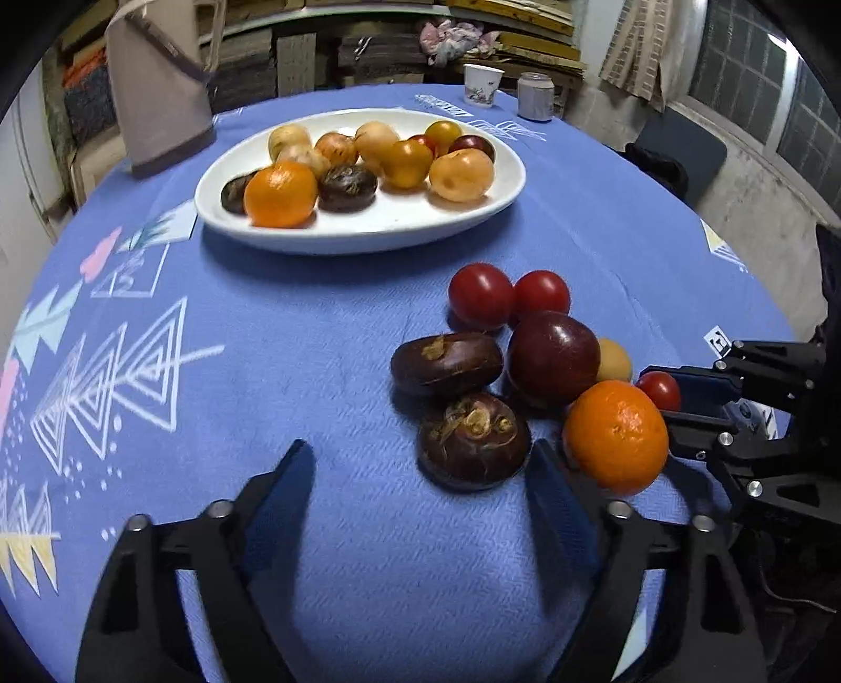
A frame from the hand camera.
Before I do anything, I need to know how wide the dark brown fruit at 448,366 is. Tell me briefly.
About 0.8 inches across.
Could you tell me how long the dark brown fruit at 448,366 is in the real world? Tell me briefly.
About 1.6 inches, I think.
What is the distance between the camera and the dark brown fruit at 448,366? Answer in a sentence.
It's 4.2 inches away.
